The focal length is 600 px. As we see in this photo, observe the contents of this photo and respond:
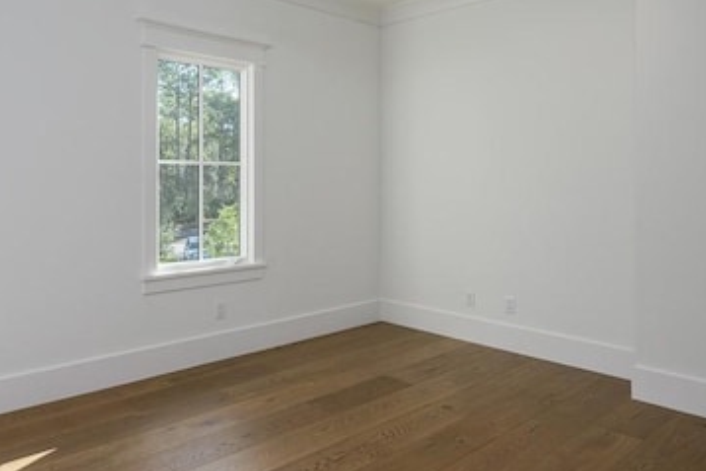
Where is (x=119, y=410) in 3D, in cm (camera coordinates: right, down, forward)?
(-127, 94, 326)

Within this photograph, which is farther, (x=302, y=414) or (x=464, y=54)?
(x=464, y=54)

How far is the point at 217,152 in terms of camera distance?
4.18m

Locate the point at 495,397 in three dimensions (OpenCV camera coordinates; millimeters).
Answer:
(808, 918, 3696)

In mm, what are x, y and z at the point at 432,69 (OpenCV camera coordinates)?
(638, -1360, 4899)

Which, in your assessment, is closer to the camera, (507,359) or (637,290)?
(637,290)

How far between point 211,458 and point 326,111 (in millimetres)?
2865

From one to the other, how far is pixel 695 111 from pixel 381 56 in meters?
2.57

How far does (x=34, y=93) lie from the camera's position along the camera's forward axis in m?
3.12

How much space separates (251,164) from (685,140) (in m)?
2.69

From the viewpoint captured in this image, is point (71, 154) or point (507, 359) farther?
point (507, 359)

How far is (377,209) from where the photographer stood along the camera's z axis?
5.35m

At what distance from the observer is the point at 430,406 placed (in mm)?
3513

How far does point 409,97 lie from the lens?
5.08 meters

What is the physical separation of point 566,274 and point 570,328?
357 mm

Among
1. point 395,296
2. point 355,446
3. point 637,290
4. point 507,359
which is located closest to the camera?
point 355,446

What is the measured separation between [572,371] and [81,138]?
3.42 m

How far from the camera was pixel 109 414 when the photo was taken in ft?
10.5

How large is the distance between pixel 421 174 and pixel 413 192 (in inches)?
6.6

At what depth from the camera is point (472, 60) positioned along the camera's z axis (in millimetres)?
4648

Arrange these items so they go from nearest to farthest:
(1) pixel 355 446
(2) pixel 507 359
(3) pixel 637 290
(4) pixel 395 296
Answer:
(1) pixel 355 446, (3) pixel 637 290, (2) pixel 507 359, (4) pixel 395 296

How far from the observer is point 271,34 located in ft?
14.1

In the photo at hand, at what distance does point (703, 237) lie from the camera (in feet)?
11.4
